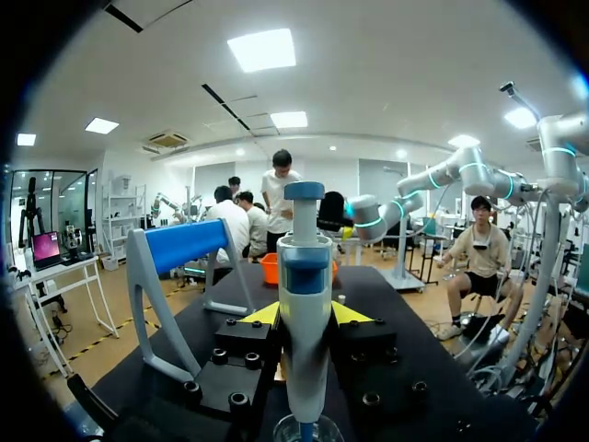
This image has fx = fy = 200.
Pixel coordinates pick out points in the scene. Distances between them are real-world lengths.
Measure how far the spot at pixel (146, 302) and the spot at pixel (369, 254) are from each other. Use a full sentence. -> The distance of the spot at pixel (146, 302) from the spot at pixel (369, 254) is about 4.34 m.
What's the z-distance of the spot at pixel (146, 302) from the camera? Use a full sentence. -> Measured from the camera, the spot at pixel (146, 302) is 1.65 m away.
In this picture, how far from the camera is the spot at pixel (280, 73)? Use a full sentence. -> From the look of it, the spot at pixel (280, 73) is 1.70 m from the camera.
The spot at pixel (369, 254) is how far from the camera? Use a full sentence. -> The z-distance from the camera to the spot at pixel (369, 254) is 4.34 m.
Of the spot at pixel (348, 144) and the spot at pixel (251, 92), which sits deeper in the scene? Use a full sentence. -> When the spot at pixel (348, 144) and the spot at pixel (251, 92) are compared by camera distance, the farther is the spot at pixel (348, 144).
